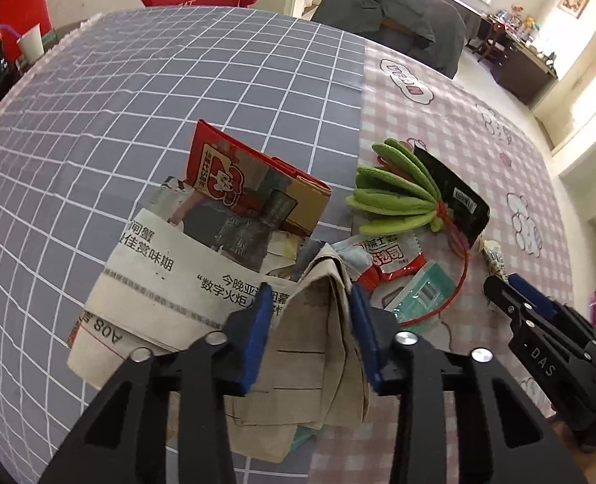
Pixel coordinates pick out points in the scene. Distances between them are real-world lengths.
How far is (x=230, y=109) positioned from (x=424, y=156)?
165mm

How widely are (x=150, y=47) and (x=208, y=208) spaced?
0.956 feet

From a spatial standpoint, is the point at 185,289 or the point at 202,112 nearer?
the point at 185,289

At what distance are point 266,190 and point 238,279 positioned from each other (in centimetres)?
5.0

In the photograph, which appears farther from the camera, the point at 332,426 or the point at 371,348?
the point at 332,426

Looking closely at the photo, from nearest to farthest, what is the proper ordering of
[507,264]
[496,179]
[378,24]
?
[507,264] < [496,179] < [378,24]

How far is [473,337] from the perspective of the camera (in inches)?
6.06

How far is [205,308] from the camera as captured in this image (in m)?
0.13

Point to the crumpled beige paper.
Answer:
[310, 344]

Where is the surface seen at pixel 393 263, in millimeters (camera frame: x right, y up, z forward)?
(63, -15, 163)

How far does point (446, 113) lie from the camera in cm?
25.2

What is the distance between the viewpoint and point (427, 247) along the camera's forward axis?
6.94 inches

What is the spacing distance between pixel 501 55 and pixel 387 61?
3.79 m

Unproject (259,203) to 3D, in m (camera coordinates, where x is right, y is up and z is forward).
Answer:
(-0.022, 0.021, 0.143)

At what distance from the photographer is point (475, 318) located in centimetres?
16.0

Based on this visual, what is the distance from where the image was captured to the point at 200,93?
0.20 metres

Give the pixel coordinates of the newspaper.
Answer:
[163,276]

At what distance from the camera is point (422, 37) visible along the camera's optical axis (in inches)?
22.74

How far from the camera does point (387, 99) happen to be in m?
0.24
